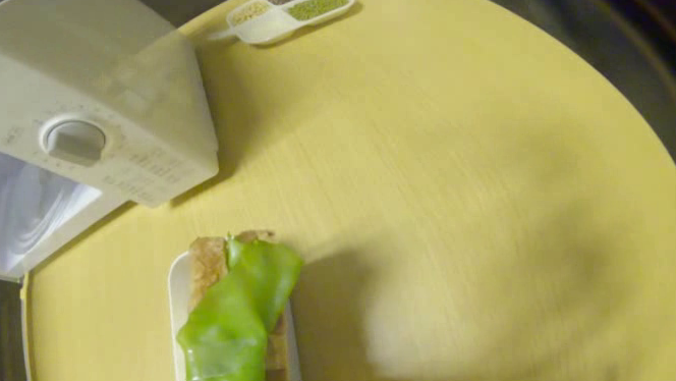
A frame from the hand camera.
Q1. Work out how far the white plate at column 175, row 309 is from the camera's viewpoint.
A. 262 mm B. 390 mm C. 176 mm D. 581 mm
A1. C

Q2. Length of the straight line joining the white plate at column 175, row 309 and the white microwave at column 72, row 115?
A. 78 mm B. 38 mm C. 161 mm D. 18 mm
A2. C

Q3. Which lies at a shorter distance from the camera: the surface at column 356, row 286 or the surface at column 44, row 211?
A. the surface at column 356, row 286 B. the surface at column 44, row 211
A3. A

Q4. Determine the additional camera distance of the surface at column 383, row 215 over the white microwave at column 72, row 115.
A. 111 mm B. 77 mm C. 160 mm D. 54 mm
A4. B

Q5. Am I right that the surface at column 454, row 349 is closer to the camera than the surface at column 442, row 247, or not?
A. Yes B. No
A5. A

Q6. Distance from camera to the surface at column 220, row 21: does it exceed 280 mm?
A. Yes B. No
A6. A

